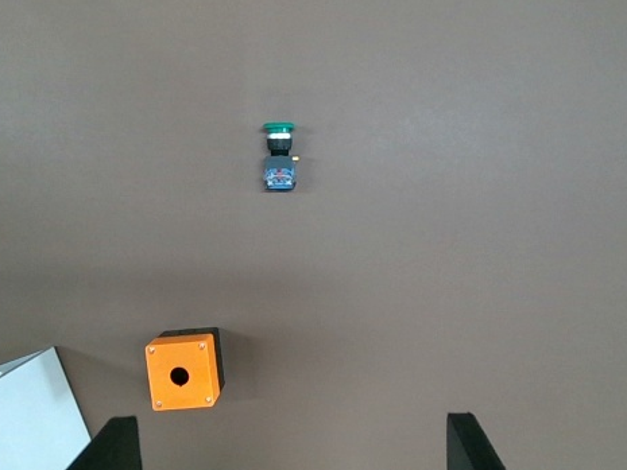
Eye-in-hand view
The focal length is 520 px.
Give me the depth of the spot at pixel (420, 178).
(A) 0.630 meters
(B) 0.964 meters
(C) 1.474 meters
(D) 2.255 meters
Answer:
A
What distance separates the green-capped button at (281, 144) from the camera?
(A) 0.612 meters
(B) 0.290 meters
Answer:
A
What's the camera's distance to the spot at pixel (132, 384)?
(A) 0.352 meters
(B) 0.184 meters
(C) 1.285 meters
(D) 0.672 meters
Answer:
D
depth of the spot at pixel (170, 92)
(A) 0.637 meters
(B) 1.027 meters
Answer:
A
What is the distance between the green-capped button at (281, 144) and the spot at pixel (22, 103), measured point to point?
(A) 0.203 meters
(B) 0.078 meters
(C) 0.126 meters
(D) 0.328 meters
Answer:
D
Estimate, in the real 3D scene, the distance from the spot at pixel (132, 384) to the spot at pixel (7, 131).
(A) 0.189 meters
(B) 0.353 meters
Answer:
B
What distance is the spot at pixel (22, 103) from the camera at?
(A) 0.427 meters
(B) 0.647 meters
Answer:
B
